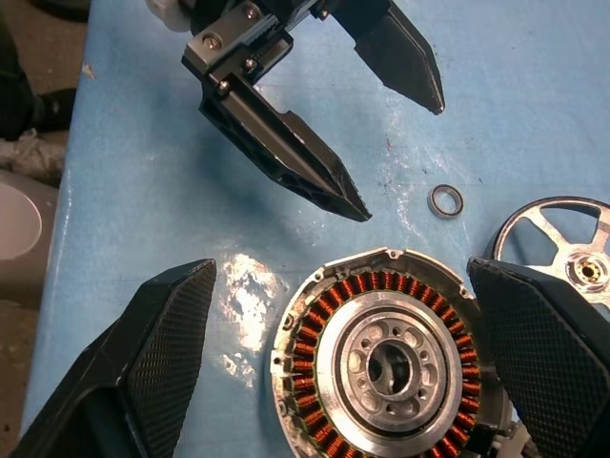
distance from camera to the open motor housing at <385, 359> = 15.0 cm.
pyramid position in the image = No pyramid in view.
